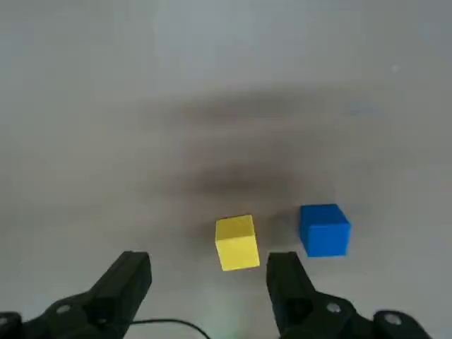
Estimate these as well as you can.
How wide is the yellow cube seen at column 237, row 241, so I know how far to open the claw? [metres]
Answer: Approximately 0.051 m.
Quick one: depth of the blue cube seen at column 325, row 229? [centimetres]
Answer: Approximately 32.4 cm.
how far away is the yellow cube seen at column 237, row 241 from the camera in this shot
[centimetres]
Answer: Approximately 33.0 cm.
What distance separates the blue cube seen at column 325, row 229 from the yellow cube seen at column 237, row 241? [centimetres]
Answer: Approximately 10.5 cm.
